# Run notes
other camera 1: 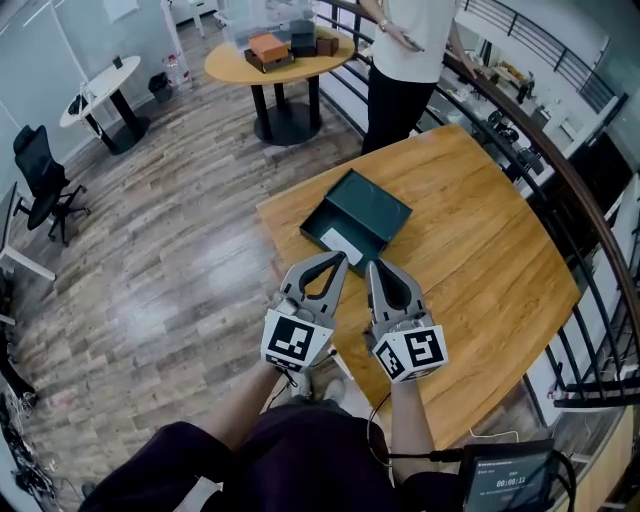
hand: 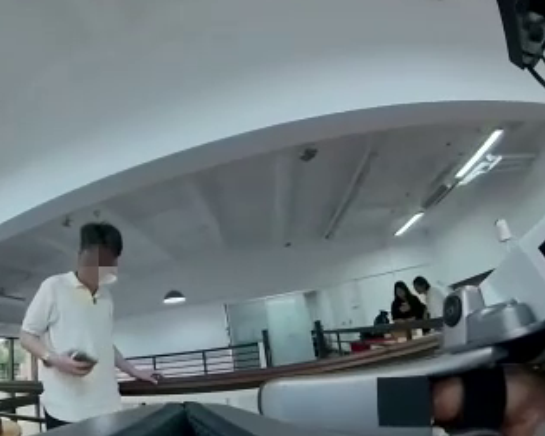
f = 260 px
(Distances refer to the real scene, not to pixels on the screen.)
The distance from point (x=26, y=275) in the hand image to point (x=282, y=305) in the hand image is 6.60 m.
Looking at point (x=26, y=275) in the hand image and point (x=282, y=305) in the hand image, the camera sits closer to point (x=26, y=275) in the hand image.
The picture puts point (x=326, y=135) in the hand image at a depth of 1.71 m.
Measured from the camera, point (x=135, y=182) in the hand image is 1.54 m away.
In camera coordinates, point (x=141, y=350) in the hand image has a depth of 5.39 m.
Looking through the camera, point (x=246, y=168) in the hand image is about 4.28 m away.
